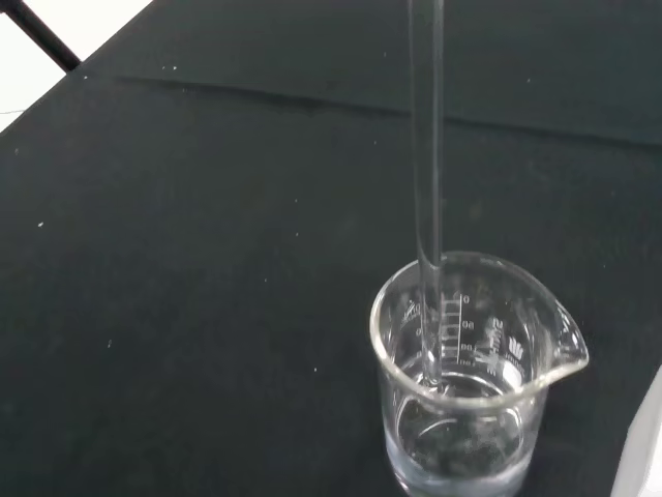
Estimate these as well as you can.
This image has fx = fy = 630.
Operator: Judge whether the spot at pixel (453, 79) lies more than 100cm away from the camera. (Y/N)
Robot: N
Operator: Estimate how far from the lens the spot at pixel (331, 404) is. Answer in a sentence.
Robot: By my estimate, the spot at pixel (331, 404) is 31.7cm from the camera.
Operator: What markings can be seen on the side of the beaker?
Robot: It has white printed graduation lines with numbers and some lettering.
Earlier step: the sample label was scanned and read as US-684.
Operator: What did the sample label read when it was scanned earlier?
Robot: The sample label read US-684.
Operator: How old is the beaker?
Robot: Can't tell from the photo.
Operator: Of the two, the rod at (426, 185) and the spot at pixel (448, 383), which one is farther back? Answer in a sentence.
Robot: Of the rod at (426, 185) and the spot at pixel (448, 383), the one with the larger depth is the rod at (426, 185).
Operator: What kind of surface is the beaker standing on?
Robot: A black, flat tabletop.
